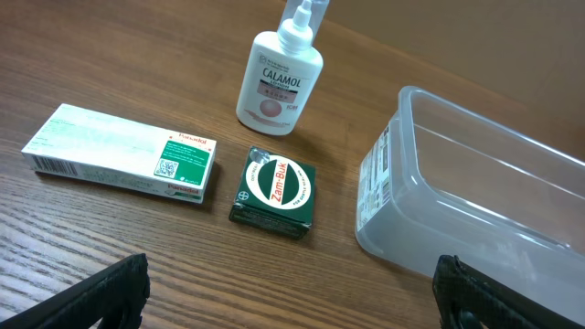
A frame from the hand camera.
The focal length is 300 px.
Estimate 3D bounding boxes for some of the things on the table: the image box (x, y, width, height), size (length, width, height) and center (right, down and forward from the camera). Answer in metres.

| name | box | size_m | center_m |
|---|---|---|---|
| small dark green box | [229, 146, 86, 93] | [0.061, 0.061, 0.027] | [-0.015, 0.025, 0.249] |

